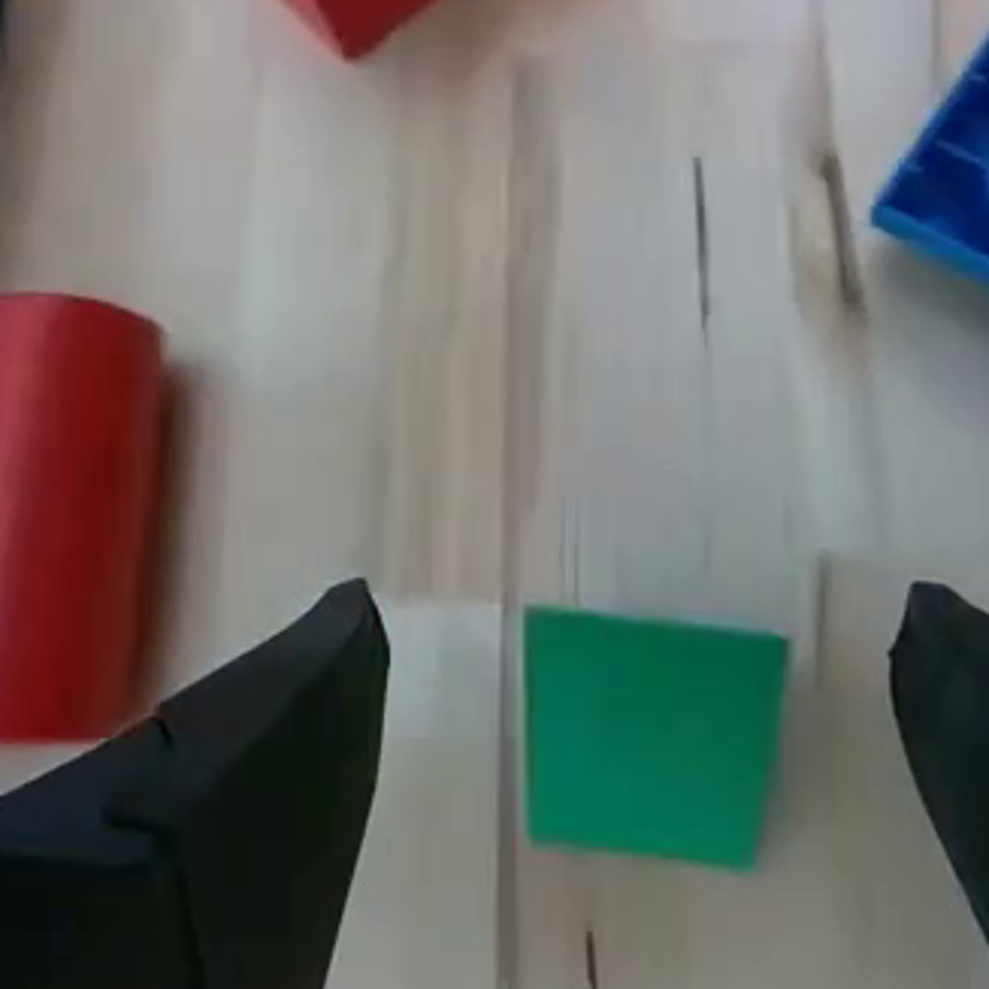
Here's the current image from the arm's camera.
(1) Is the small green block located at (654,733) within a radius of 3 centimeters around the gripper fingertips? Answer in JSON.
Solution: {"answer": true}
